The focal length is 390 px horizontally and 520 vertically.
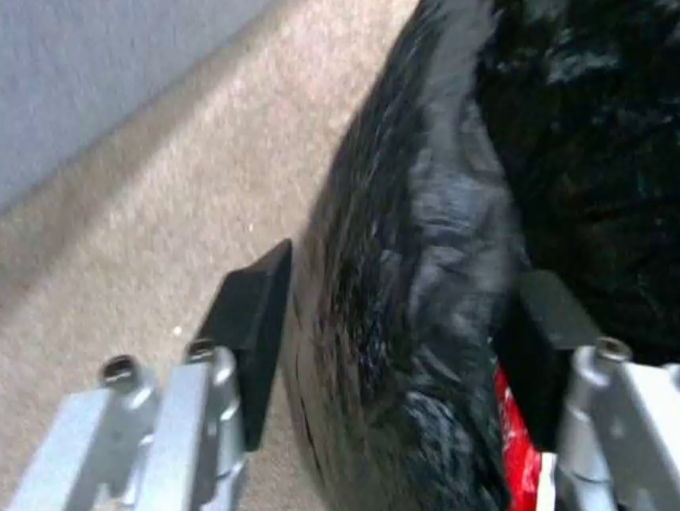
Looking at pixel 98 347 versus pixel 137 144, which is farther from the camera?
pixel 137 144

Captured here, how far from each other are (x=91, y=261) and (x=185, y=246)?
0.08 m

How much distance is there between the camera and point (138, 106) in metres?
0.38

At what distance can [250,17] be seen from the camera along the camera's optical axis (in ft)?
1.44

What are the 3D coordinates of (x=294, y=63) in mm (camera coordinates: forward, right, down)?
(444, -51, -163)

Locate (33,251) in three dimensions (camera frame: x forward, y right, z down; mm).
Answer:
(334, -260, -2)

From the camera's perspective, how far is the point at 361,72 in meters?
0.46

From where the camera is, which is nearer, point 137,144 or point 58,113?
point 58,113

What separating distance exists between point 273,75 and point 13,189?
249 millimetres

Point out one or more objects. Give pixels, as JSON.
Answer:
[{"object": "red packet", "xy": [521, 458]}]

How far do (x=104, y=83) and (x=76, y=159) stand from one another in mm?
68

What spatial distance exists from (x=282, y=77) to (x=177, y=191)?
15.0 centimetres

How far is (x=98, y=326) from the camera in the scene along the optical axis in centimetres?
32.9

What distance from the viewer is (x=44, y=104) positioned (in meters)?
0.30

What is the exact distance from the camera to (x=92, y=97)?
330mm

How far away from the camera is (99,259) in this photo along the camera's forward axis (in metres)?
0.34

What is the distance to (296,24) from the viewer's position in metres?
0.46

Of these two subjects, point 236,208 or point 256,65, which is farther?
point 256,65
